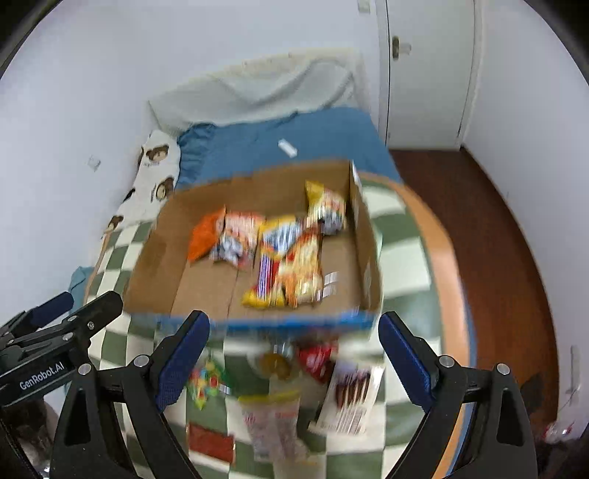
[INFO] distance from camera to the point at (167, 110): 125.8 cm
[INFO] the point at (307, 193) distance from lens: 36.7 cm
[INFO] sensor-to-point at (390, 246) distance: 31.9 cm
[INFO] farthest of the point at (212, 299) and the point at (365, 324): The point at (212, 299)
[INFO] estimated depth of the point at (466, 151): 150.7 cm
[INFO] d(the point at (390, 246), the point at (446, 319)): 13.7 cm
